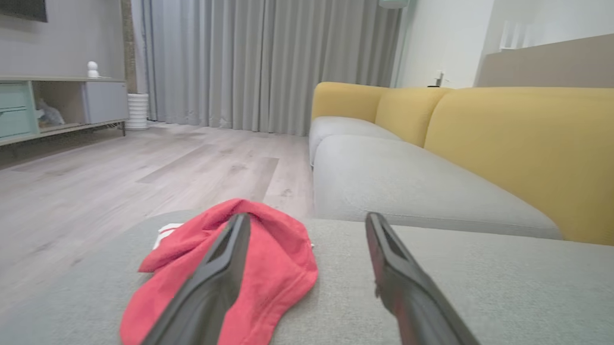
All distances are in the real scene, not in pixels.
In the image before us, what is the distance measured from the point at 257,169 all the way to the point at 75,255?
126.7 cm

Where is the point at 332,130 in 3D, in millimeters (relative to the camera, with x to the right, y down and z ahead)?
(166, -266, 1897)

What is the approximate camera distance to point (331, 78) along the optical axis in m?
3.715

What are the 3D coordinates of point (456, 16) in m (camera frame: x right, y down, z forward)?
(1.077, -1.124, 2.164)

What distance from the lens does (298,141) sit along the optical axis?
334.2 cm

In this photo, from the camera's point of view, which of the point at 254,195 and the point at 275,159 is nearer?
the point at 254,195

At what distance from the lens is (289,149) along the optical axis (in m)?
2.910

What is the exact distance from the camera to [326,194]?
0.901 meters

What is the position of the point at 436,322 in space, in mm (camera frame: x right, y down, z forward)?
(29, 34, 62)

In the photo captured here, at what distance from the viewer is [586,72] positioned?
108.5cm

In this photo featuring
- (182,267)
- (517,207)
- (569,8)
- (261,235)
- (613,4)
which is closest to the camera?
(182,267)

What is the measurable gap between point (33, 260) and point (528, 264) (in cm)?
131.5

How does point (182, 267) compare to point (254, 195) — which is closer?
point (182, 267)

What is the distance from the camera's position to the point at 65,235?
3.425 ft

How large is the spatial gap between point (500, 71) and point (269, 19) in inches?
106.45

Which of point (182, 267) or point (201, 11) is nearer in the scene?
point (182, 267)

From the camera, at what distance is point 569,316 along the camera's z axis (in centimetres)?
27.5

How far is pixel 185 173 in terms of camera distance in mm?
1850

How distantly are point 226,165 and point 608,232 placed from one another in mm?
1988

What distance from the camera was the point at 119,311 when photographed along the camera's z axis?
25.3cm

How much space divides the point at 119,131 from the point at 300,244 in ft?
10.612

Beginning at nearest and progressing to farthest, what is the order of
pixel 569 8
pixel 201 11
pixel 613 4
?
pixel 613 4 → pixel 569 8 → pixel 201 11

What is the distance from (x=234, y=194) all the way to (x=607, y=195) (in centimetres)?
144.2
